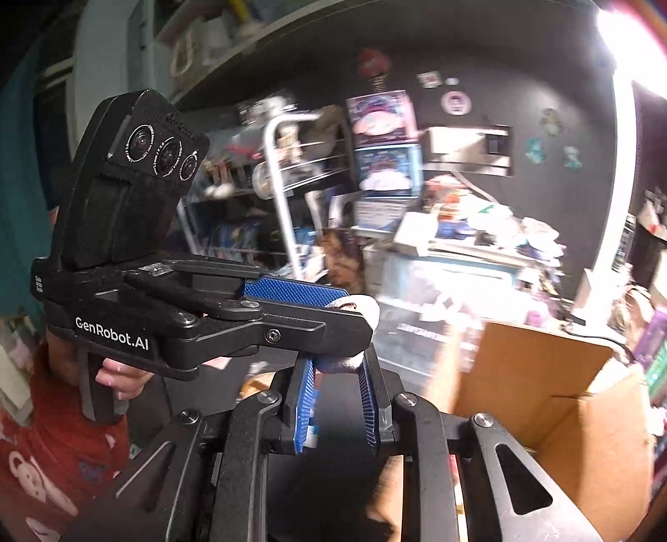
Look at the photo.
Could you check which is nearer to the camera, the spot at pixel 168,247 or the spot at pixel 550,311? The spot at pixel 550,311.
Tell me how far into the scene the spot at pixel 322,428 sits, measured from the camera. 29.0 centimeters.
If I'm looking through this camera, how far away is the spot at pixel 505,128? 34.4 centimeters.
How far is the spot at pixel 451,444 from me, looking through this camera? 5.9 centimeters.
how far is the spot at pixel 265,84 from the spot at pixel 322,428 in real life 72.9 centimeters.
